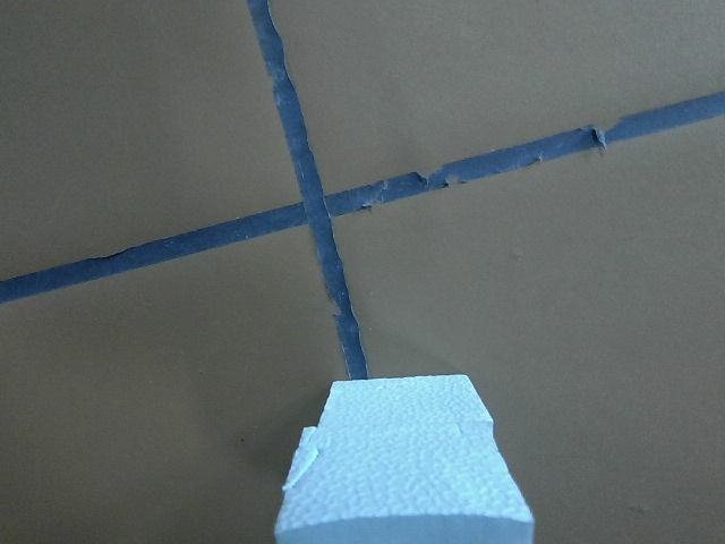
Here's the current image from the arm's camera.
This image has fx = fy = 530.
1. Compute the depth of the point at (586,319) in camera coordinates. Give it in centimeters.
approx. 23.2 cm
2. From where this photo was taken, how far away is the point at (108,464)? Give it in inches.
approx. 9.5 in
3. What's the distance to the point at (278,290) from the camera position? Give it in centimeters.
approx. 23.5 cm
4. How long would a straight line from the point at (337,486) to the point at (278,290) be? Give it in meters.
approx. 0.119 m
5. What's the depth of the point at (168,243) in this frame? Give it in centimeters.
approx. 23.6 cm
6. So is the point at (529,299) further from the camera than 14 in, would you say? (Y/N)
N
